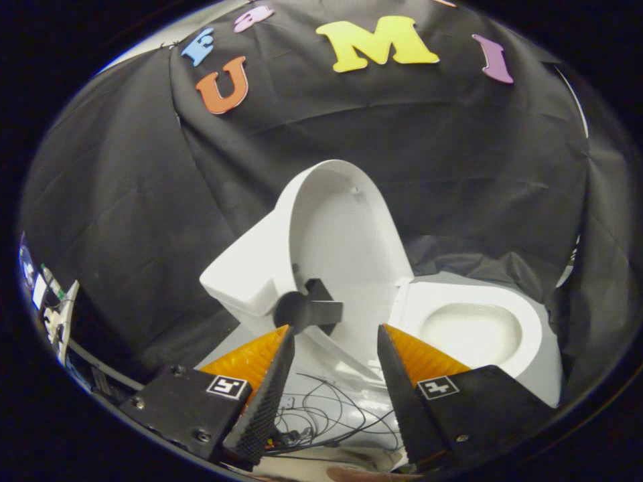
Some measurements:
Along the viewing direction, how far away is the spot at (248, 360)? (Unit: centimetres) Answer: 9.7 centimetres
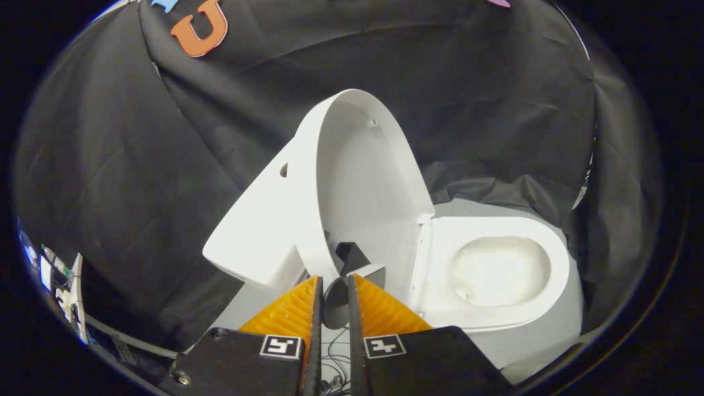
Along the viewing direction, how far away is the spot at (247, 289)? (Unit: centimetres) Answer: 86.8 centimetres
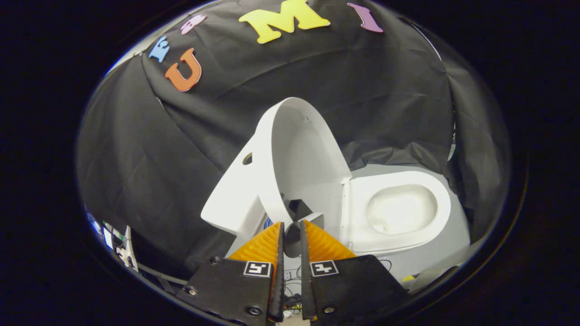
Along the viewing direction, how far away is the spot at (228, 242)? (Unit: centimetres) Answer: 91.8 centimetres
